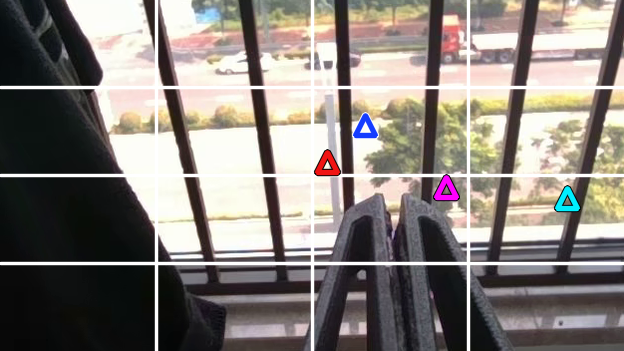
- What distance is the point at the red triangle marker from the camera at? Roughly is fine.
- 106 cm
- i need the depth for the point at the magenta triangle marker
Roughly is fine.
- 109 cm
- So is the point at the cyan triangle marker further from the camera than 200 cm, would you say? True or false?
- false
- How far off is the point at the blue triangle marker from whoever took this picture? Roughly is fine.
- 101 cm
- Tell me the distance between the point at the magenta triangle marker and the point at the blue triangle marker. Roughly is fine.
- 19 cm
